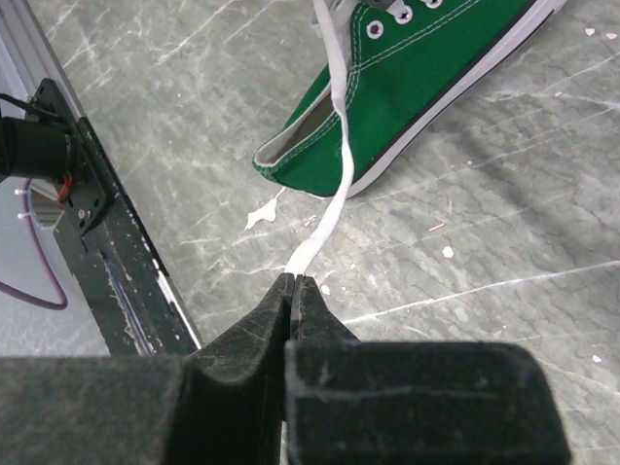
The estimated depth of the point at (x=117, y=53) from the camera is 44.9 cm.
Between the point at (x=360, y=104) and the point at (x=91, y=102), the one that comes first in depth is the point at (x=360, y=104).
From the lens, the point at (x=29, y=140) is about 43.4 cm away.
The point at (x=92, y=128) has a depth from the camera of 47.6 cm.
